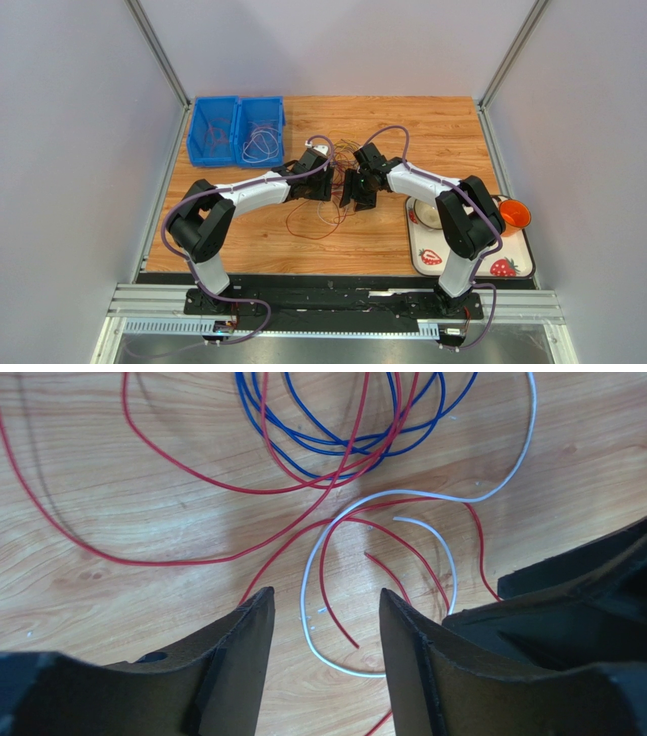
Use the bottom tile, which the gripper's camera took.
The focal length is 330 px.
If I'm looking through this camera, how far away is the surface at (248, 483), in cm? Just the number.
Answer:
16.7
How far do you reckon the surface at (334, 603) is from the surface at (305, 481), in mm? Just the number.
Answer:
72
